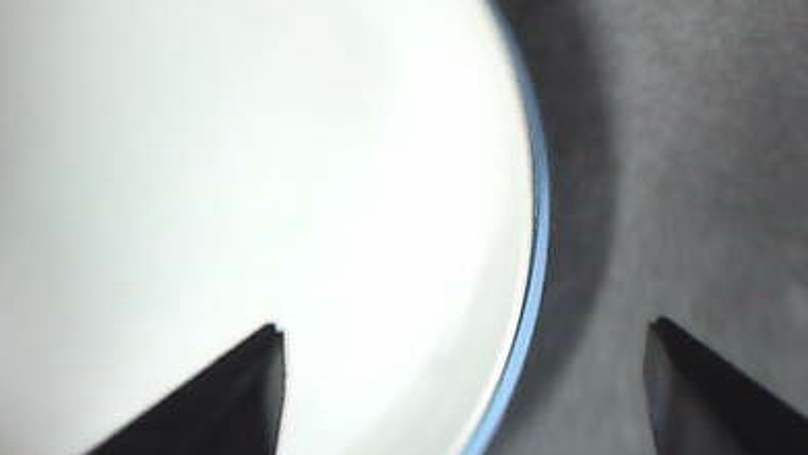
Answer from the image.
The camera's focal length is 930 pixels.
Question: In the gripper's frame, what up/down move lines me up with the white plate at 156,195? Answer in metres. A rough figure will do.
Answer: 0.04 metres down

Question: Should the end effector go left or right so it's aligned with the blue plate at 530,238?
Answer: right

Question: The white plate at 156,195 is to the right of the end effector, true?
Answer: no

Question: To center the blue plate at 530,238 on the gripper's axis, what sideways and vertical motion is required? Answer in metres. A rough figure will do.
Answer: 0.01 metres right / 0.02 metres down

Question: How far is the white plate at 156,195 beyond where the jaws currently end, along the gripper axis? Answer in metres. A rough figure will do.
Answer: approx. 0.13 metres

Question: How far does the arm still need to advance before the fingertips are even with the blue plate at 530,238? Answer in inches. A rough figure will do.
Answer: approx. 3 inches

